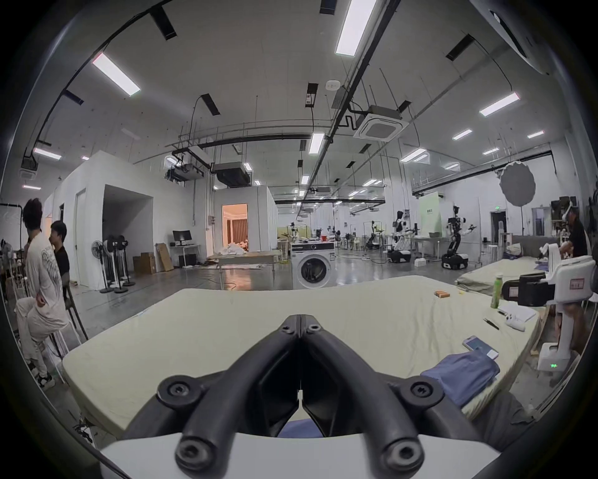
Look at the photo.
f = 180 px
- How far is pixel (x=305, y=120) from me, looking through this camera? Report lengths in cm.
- 577.0 cm, roughly.
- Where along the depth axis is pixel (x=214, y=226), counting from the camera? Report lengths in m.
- I'd estimate 7.067 m.
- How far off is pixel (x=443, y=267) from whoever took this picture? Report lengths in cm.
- Around 353.9 cm.
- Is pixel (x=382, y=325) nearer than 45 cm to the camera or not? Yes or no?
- No
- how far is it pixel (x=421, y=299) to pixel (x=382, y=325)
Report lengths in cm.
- Straight line: 39.9 cm.
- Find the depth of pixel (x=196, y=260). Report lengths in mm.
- The camera is 5744 mm from pixel (x=196, y=260).
